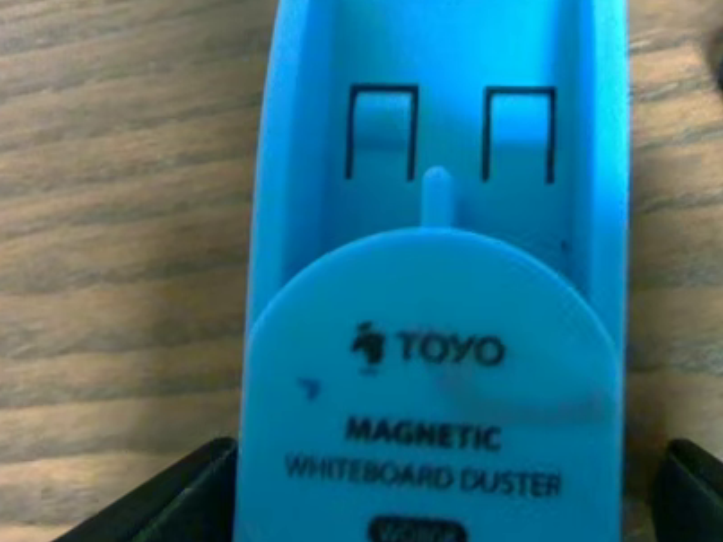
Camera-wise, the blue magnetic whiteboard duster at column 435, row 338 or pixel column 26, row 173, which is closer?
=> The blue magnetic whiteboard duster at column 435, row 338.
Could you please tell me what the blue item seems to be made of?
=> It seems to be made of plastic.
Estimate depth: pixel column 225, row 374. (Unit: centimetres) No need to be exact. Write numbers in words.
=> Eleven centimetres.
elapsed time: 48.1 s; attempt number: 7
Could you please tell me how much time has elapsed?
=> The elapsed time is 48.1 s.
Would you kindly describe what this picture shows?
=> A blue TOYO magnetic whiteboard duster lies on a wood-grain surface, with dark gripper tips visible near the bottom edges.
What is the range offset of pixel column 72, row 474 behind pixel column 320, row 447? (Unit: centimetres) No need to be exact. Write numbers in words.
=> Four centimetres.
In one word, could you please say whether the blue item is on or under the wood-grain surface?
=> On
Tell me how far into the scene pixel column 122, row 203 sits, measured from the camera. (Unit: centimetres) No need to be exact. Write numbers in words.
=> Twelve centimetres.
